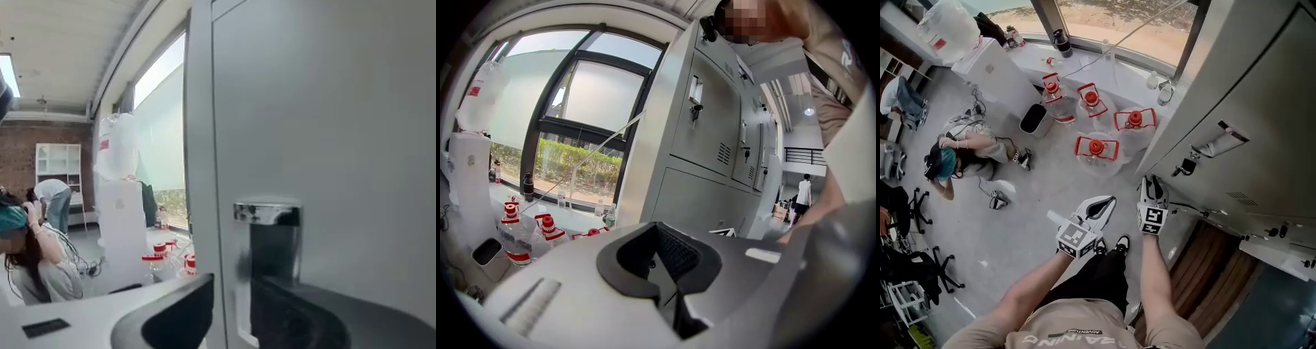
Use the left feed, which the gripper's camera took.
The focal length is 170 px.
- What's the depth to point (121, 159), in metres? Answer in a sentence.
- The range from the camera to point (121, 159) is 1.092 metres.
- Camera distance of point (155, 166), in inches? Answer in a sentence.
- Seen from the camera, point (155, 166) lies at a depth of 75.2 inches.
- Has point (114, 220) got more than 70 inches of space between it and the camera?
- no
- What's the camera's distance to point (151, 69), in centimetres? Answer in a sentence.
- Looking through the camera, point (151, 69) is about 210.8 centimetres away.
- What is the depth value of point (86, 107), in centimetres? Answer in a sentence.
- Point (86, 107) appears at a camera distance of 332.3 centimetres.
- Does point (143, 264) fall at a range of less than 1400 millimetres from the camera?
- yes
